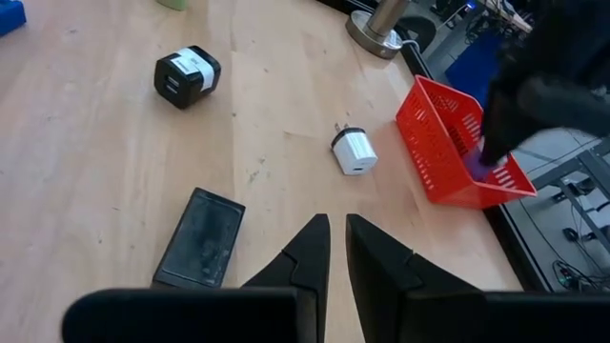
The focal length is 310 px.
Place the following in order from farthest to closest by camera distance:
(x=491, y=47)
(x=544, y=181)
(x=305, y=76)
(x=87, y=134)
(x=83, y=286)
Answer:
(x=491, y=47)
(x=544, y=181)
(x=305, y=76)
(x=87, y=134)
(x=83, y=286)

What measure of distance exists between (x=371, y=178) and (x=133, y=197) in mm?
205

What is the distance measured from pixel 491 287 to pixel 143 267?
0.30 m

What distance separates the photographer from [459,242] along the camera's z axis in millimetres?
311

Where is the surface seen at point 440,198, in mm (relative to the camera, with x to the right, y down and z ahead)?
(137, 26, 315)

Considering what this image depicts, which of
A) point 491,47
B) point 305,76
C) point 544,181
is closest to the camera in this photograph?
point 305,76

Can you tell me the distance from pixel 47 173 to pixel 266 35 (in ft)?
0.89

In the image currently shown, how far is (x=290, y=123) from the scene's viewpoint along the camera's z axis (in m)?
0.29

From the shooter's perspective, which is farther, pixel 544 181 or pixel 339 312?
pixel 544 181

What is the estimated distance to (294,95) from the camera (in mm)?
323

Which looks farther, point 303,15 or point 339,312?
point 303,15

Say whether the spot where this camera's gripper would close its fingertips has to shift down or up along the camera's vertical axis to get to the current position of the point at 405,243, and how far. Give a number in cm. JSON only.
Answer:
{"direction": "down", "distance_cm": 4.4}

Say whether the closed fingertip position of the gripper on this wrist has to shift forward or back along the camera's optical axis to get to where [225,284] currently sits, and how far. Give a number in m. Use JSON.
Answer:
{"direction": "forward", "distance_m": 0.074}

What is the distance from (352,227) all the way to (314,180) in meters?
0.18

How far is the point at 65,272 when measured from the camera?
151mm

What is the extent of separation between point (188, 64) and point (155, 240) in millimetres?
129

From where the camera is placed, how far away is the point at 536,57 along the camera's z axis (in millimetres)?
247

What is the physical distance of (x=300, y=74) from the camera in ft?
1.15

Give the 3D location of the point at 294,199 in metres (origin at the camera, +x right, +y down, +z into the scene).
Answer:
(-0.010, 0.021, 0.244)

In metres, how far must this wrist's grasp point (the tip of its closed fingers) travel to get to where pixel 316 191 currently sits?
0.15

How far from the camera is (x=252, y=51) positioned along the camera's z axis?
1.088 feet

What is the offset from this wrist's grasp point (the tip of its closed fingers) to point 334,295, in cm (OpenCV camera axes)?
(0.8, 6.6, 10.3)

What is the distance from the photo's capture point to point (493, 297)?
0.04m

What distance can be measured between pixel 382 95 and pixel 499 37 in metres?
2.84

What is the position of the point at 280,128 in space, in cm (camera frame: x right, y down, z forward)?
(-2.4, -4.1, 28.4)

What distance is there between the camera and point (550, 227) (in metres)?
2.23
